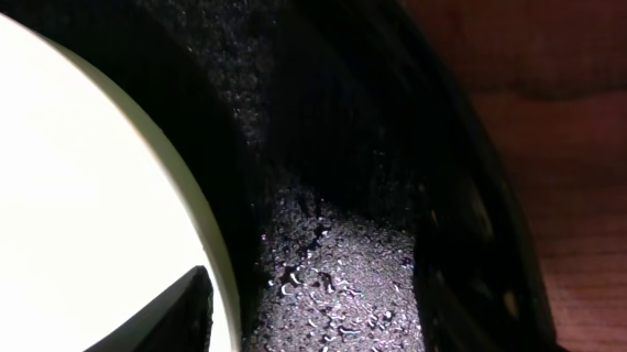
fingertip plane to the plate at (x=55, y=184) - 3 cm
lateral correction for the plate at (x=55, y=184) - left
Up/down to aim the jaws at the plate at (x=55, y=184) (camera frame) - up
